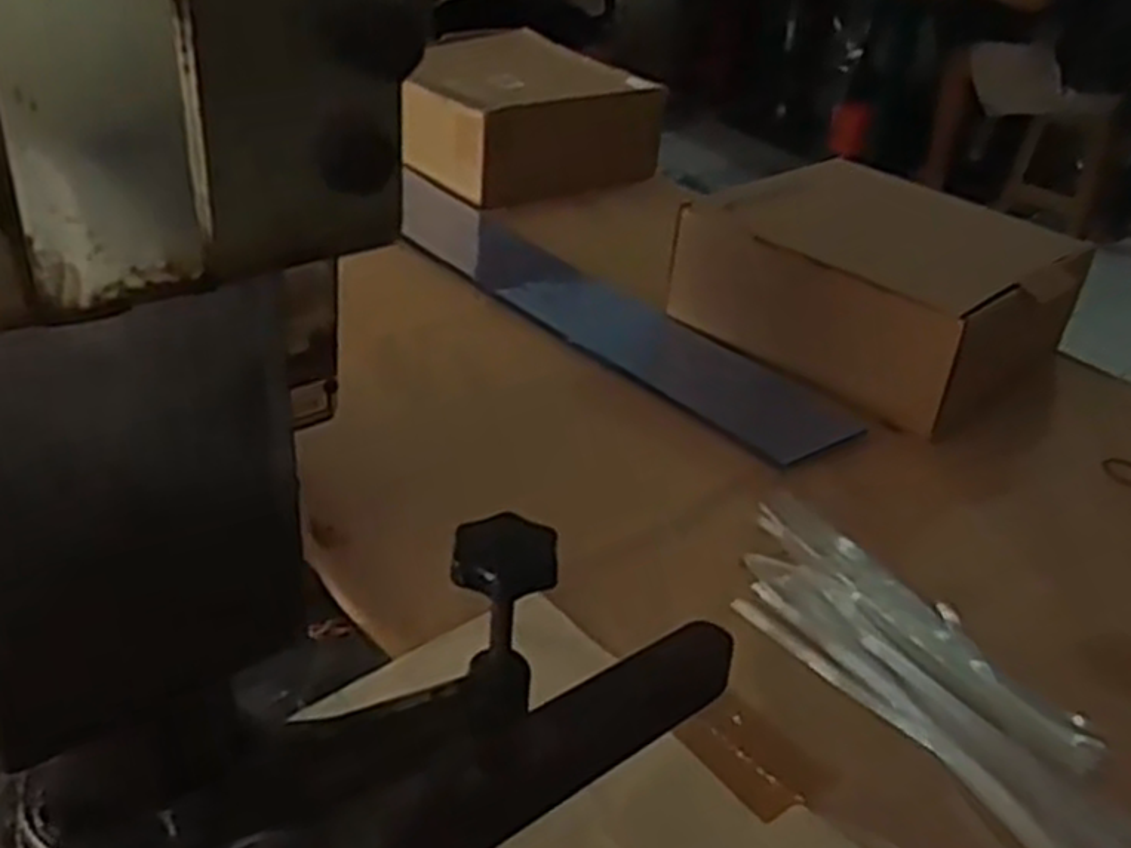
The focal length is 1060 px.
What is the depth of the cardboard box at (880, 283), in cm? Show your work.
Opposite edges: (677, 217), (1058, 347)
Real size ≈ 33.8 cm
Size in the image = √((1058 - 677)² + (347 - 217)²) = 403 px
Depth = focal length × real size / size in the image = 1060 × 33.8 / 403 = 88.9 cm
